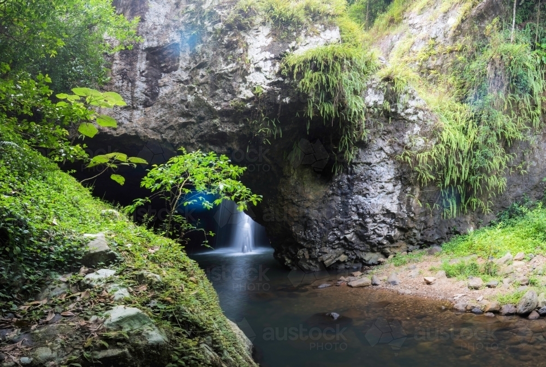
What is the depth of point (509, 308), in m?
5.66
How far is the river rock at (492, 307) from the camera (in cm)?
578.5
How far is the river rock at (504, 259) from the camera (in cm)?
714.8
